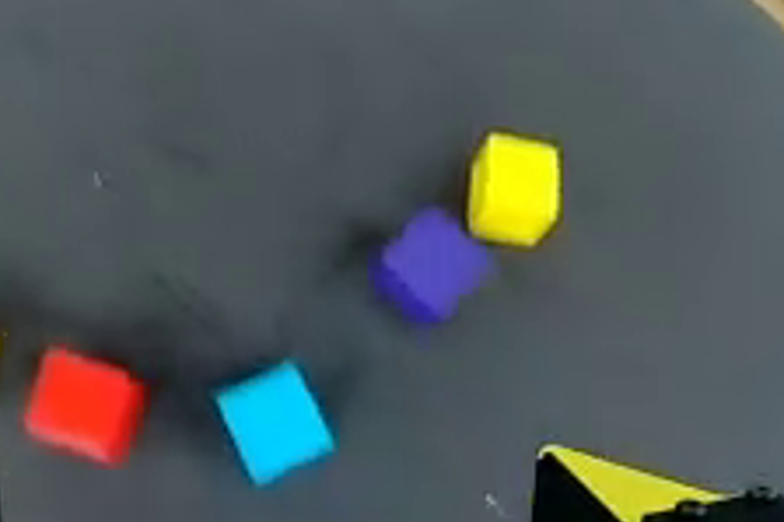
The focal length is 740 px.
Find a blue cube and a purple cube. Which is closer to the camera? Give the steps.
Blue cube: at (274, 425), depth ≈ 24.4 cm
Purple cube: at (432, 268), depth ≈ 27.0 cm
Comparison: 24.4 < 27.0
Answer: blue cube
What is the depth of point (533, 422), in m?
0.275
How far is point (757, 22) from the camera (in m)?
0.366
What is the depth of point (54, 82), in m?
0.334
